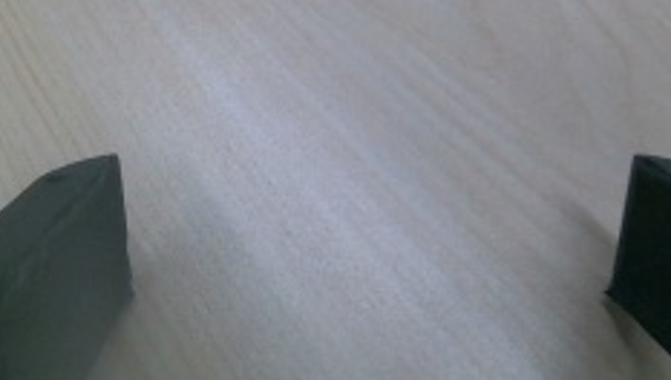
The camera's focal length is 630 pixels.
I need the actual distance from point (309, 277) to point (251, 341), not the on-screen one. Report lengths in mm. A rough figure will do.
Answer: 13 millimeters.
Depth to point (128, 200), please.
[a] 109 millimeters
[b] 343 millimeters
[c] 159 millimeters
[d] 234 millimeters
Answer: a
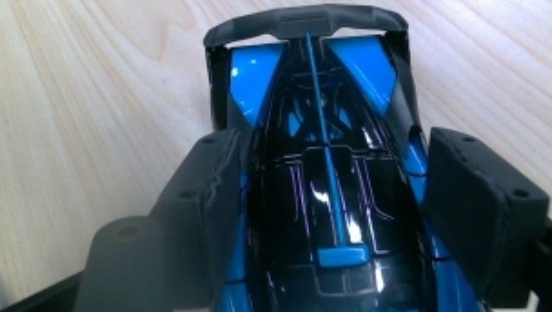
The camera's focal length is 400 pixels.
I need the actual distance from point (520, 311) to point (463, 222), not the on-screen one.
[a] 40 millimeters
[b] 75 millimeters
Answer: a
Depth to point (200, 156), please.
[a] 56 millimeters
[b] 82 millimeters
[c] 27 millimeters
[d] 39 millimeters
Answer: b
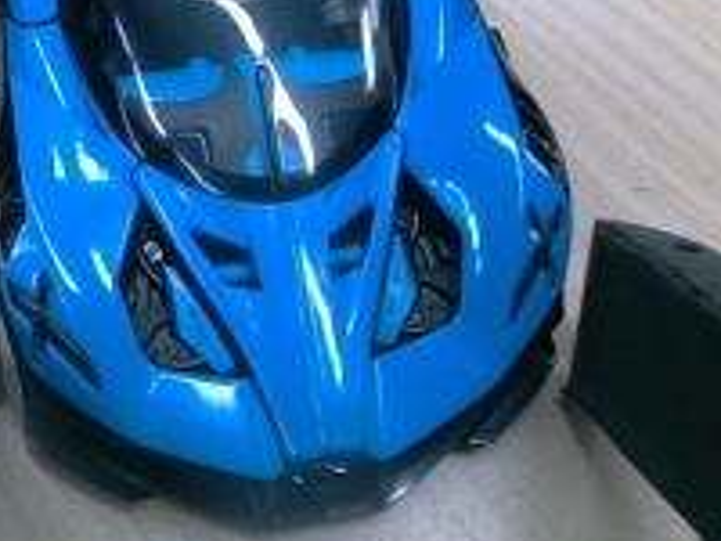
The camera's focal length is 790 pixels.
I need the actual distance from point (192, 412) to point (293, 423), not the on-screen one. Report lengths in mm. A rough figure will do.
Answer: 10 millimeters.
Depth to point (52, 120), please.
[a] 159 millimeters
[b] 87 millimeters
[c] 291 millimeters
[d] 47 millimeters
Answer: b
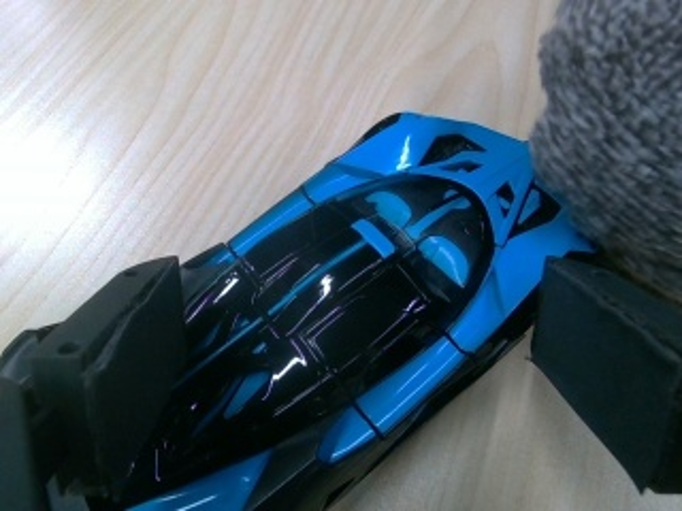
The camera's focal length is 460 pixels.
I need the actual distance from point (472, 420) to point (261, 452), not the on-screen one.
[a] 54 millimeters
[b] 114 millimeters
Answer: a
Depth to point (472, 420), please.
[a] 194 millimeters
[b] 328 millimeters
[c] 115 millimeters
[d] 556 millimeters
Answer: c
